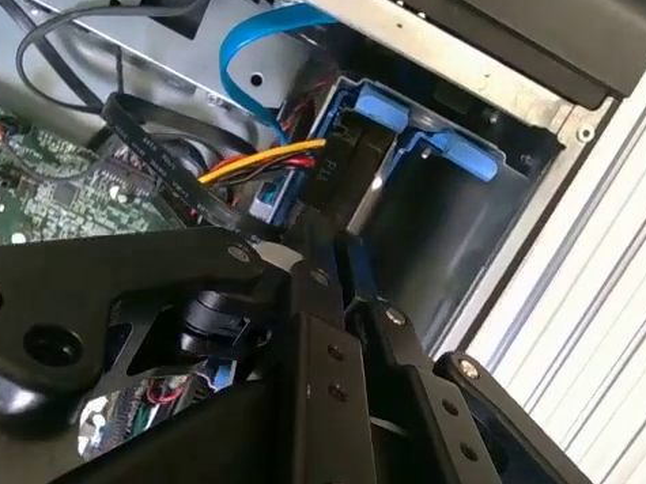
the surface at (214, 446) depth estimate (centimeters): 7.1
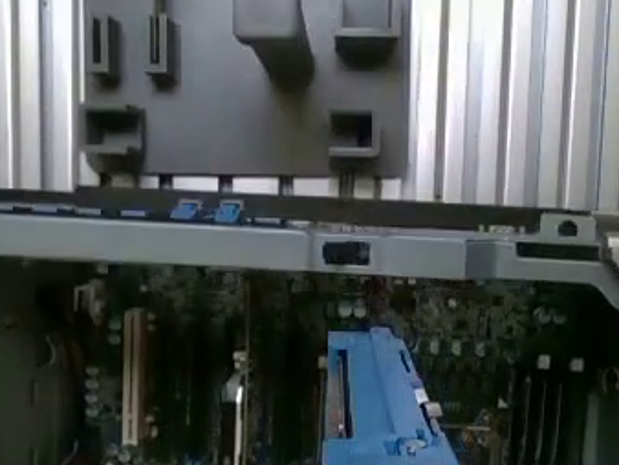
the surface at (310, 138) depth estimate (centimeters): 46.8
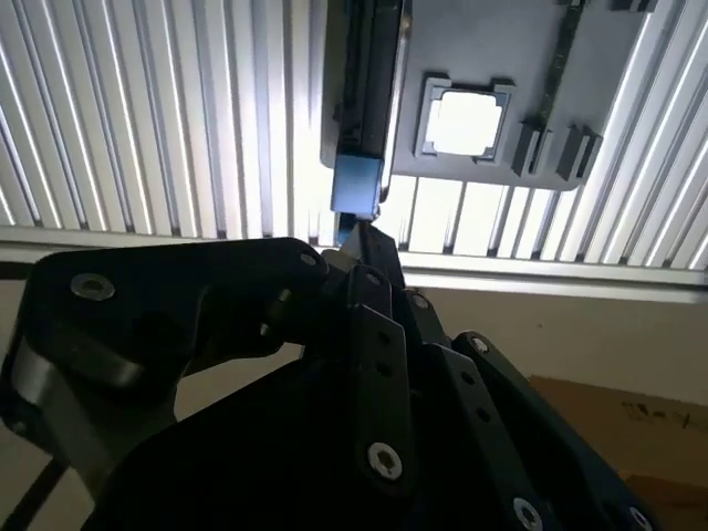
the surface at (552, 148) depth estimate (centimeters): 32.3
